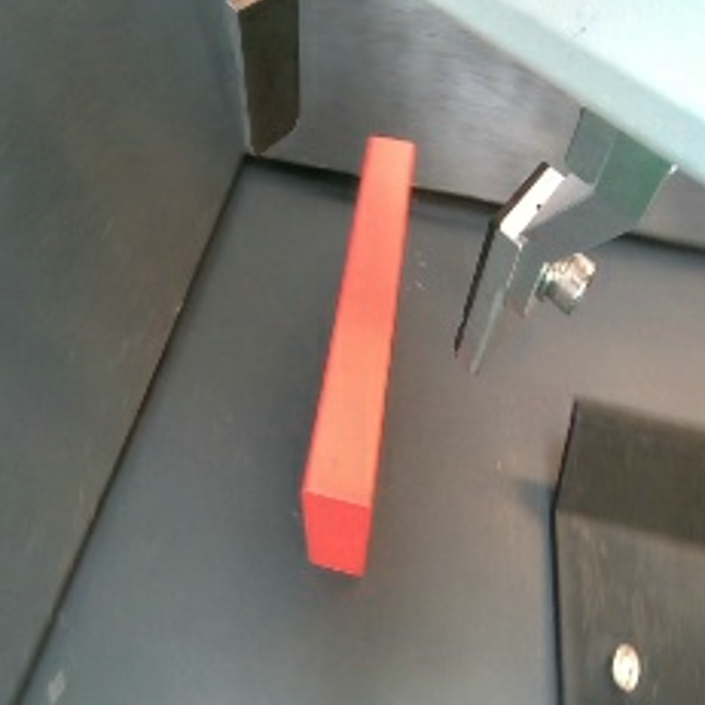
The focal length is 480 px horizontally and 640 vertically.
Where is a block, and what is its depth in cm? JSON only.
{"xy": [340, 477], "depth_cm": 16.6}
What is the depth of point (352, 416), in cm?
17.7
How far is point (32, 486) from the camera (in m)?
0.199
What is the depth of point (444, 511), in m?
0.225
